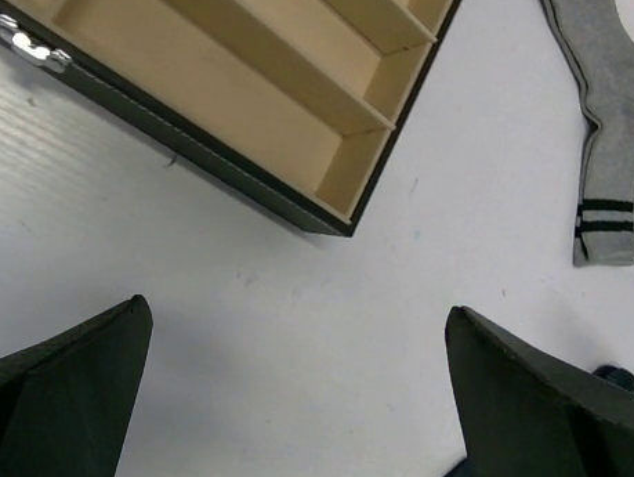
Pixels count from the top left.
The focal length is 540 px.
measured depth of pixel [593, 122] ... 47 centimetres
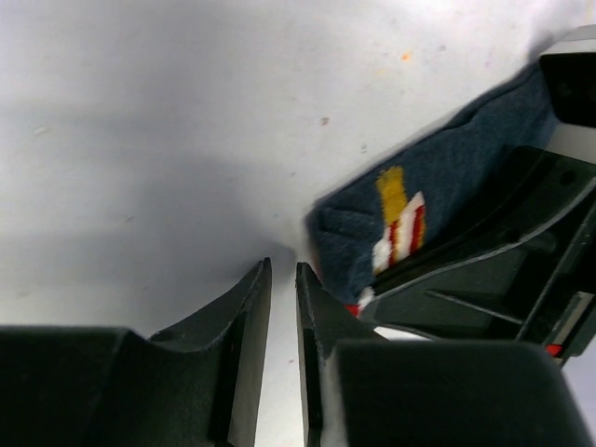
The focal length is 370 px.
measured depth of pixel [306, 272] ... 13 centimetres
